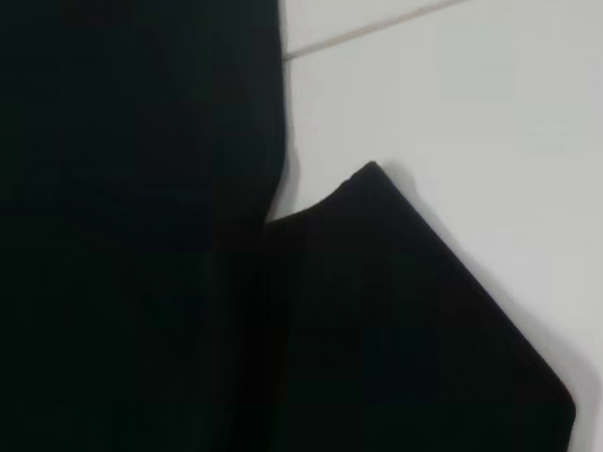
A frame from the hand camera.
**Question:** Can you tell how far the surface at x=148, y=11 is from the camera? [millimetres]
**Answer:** 381

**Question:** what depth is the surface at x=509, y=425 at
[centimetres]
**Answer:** 21.8

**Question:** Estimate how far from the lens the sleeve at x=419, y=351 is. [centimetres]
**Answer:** 24.0

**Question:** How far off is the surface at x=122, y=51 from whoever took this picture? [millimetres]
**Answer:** 375

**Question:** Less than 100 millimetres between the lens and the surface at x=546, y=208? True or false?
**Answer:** False.

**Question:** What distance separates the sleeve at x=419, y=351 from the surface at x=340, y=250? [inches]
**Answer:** 2.0

